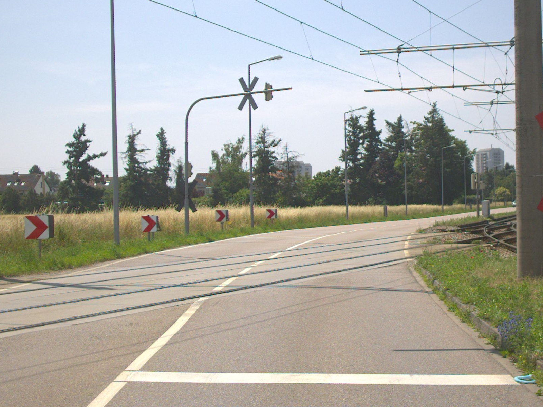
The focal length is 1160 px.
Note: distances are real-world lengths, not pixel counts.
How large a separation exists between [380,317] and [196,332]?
2.62 metres

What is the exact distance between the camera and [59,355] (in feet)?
35.2

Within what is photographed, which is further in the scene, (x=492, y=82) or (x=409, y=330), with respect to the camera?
(x=492, y=82)

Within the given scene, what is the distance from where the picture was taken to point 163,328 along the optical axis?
12.8 metres

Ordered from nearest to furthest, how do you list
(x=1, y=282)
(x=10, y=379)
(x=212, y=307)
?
(x=10, y=379) < (x=212, y=307) < (x=1, y=282)

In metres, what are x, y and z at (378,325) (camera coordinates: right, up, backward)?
(1.22, -1.39, -13.30)

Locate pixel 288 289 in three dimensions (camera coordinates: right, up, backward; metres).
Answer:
(0.27, -1.32, -17.83)

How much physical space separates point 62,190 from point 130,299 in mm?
9156

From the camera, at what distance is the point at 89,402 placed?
8.52 m

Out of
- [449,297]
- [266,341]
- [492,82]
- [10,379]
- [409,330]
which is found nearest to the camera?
[10,379]

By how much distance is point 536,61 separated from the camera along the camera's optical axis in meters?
16.9

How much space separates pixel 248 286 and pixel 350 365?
28.8 feet

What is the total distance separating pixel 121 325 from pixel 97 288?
6176mm

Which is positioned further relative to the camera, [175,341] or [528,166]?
[528,166]

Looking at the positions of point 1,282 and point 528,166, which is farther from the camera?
point 1,282

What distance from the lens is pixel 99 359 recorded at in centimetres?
1053

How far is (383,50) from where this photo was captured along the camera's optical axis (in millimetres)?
45627

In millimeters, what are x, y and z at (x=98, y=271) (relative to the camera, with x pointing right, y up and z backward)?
(-3553, -1378, -23891)

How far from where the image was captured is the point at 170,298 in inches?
652

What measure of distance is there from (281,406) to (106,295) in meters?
9.40

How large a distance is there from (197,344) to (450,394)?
3376 millimetres

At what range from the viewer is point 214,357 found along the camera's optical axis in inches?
420

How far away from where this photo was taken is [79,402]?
8.40 m
